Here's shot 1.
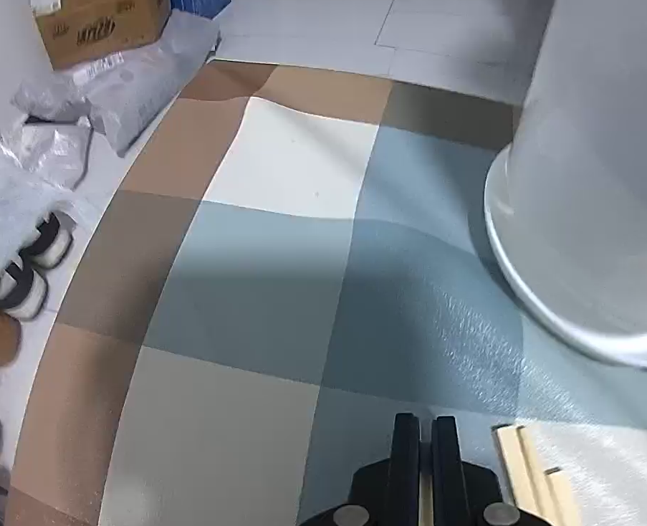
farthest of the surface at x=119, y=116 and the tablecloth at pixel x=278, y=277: surface at x=119, y=116
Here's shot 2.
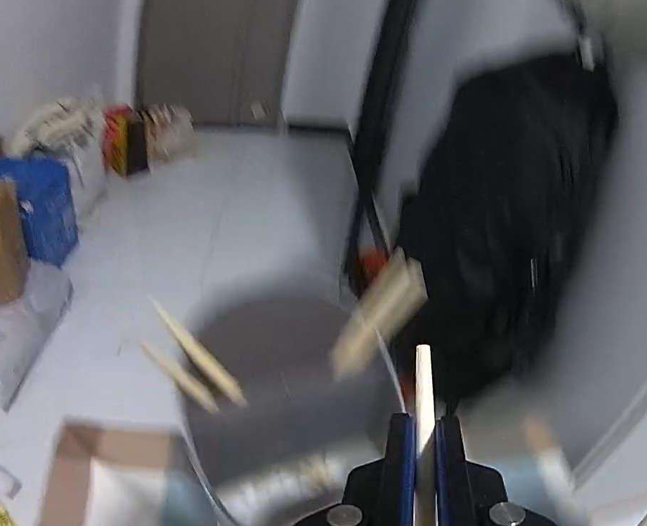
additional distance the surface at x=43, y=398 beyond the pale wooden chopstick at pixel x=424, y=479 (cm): 69.9
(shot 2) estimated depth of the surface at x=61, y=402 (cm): 79.9
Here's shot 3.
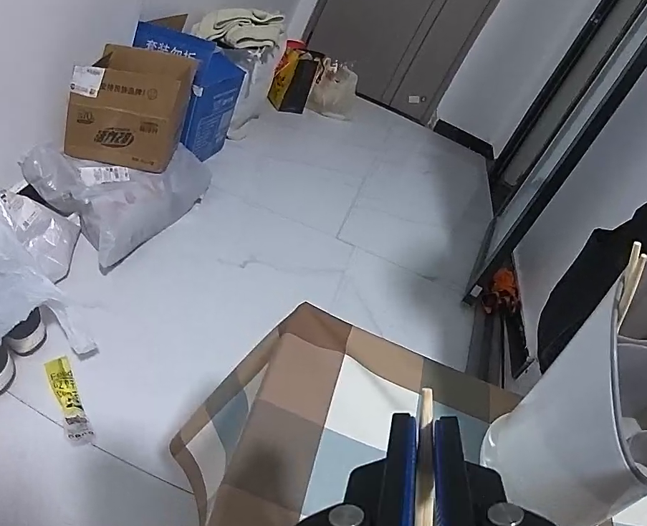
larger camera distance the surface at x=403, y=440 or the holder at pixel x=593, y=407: holder at pixel x=593, y=407
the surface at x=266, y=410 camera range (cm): 25.8
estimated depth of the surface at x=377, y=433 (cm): 26.9
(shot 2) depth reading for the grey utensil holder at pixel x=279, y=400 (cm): 20.6
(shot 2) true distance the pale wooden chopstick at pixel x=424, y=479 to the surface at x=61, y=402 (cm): 94.9
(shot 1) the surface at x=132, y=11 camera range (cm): 72.7
